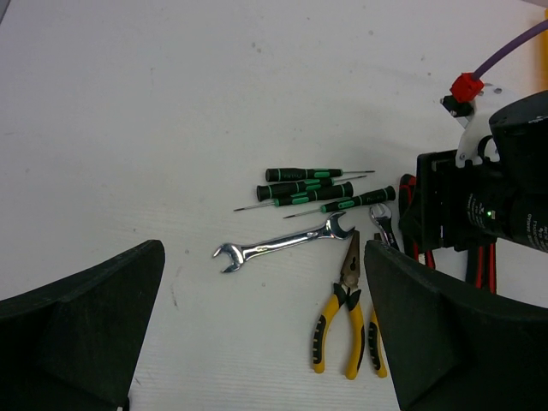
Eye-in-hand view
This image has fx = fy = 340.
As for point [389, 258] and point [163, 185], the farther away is point [163, 185].
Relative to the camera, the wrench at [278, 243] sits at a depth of 0.384 m.
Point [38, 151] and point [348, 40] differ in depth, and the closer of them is point [38, 151].
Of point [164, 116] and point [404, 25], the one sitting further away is point [404, 25].
